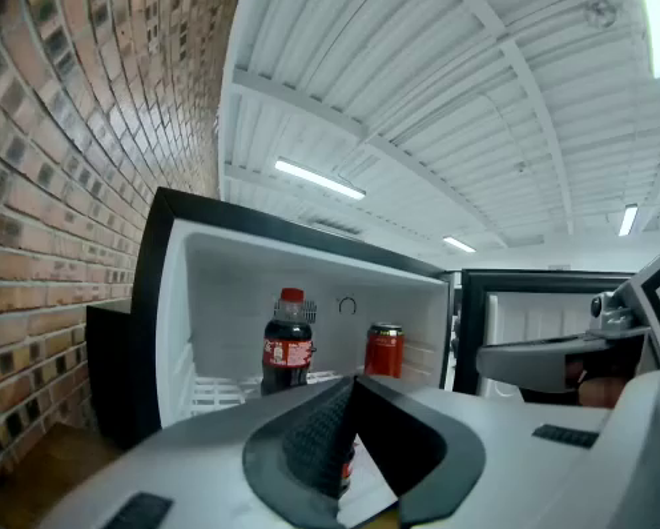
lens-to-slick red can @ (x=385, y=351) distance - 30.0cm.
lens-to-glossy round cola bottle @ (x=289, y=340) distance - 22.3cm.
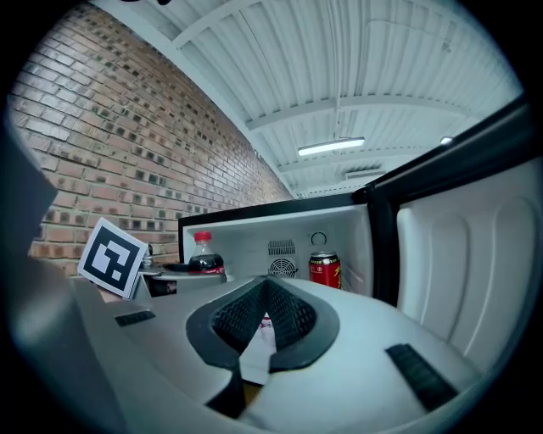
lens-to-held bottle @ (x=204, y=255) distance - 19.4cm.
lens-to-surface at (x=273, y=172) distance - 249.7cm.
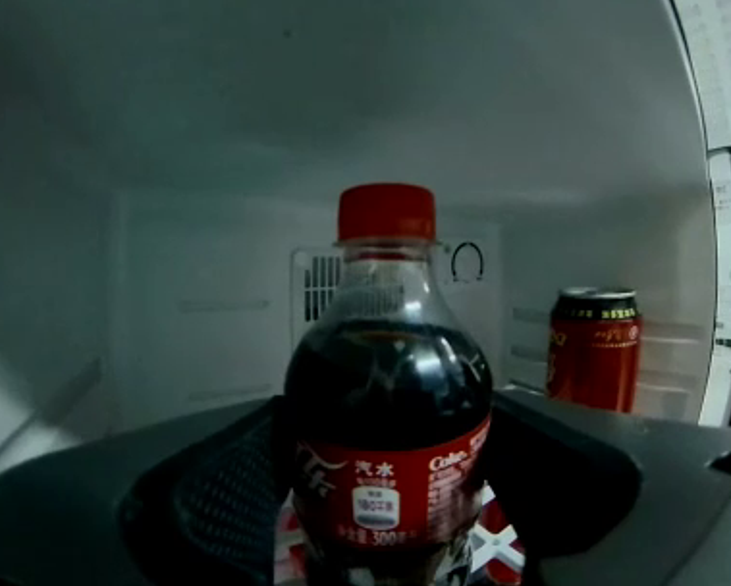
lens-to-rounded plastic cola bottle @ (x=390, y=390) distance - 6.2cm.
lens-to-surface at (x=407, y=334) distance - 6.8cm.
